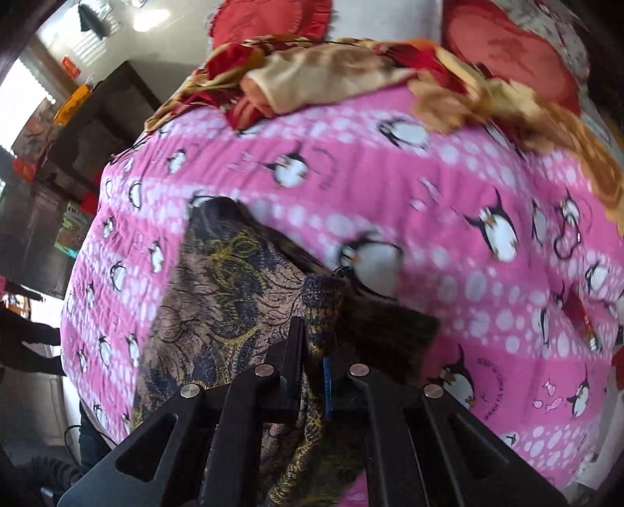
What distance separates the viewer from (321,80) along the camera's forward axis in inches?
8.65

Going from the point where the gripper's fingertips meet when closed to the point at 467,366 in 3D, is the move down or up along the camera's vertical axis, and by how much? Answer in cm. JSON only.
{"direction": "down", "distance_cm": 4.7}

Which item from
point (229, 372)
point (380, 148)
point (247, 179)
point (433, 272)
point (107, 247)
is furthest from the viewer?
point (107, 247)

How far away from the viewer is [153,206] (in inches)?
11.07

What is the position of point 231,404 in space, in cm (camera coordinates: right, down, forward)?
(-2.3, 4.1, 5.7)

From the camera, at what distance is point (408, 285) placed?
0.550ft

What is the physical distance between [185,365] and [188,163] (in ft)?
0.78

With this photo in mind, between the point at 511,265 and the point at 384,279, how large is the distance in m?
0.11

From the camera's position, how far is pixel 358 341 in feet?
0.50

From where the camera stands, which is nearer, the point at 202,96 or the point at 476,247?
the point at 476,247

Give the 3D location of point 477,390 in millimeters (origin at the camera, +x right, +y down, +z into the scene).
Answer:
(130, 102, 136)

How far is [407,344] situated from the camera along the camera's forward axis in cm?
15.2

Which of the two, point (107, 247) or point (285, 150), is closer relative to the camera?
point (285, 150)

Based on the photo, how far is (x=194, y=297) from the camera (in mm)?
173

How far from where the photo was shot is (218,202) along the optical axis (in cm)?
20.3

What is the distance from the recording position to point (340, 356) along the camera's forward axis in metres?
0.08

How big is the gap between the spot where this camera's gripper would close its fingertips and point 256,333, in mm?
41

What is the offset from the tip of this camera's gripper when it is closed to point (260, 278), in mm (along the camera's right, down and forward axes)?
(-36, -25, 28)

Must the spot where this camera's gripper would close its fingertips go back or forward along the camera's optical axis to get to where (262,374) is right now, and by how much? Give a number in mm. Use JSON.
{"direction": "back", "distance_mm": 59}

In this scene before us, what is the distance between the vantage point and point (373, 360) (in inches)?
5.89

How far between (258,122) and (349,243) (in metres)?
0.20

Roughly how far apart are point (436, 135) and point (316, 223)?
0.465 ft

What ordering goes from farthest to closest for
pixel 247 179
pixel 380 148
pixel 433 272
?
pixel 247 179, pixel 380 148, pixel 433 272

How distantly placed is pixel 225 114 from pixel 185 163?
0.282 ft

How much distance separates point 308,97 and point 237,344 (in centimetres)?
25.8

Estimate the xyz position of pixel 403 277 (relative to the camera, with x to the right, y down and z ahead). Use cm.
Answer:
(6.6, 1.2, 16.8)

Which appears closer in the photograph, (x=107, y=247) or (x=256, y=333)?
(x=256, y=333)
